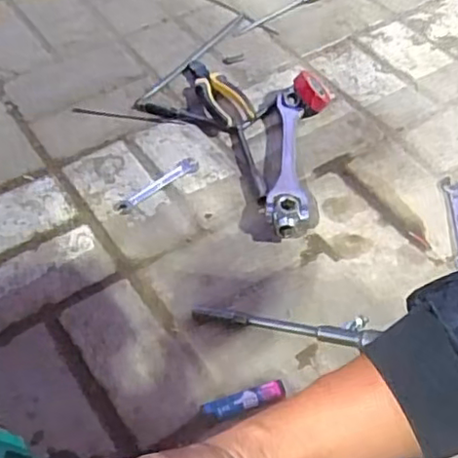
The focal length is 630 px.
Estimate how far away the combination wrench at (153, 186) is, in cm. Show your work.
Edges: (115, 208), (196, 161)
Physical span parallel to the image plane ~ 11.5 cm
Span in pixels = sqrt((196 - 115)**2 + (208 - 161)**2) = 94 px
Distance from the camera = focal length * physical span / span in pixels = 630 * 11.5 / 94 = 77.1 cm
